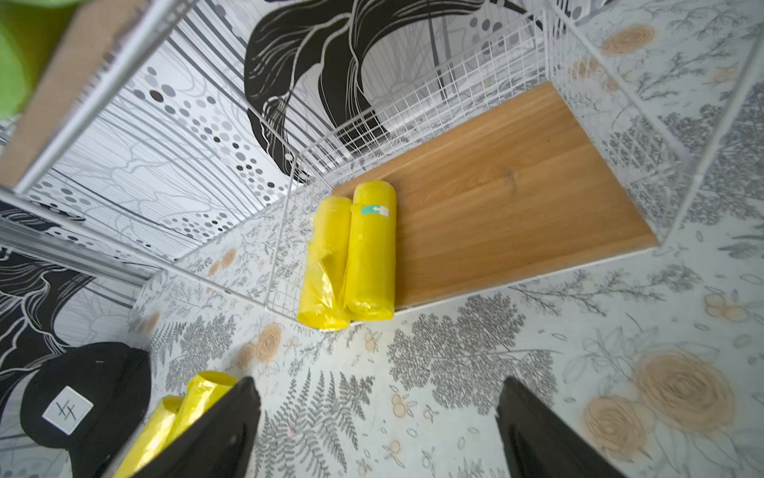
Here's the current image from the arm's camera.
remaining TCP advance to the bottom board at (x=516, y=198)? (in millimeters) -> 167 mm.
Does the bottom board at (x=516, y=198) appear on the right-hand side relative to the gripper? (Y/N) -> Y.
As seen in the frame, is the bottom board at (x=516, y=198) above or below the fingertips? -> Above.
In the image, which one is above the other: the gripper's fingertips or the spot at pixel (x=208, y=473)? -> The gripper's fingertips.
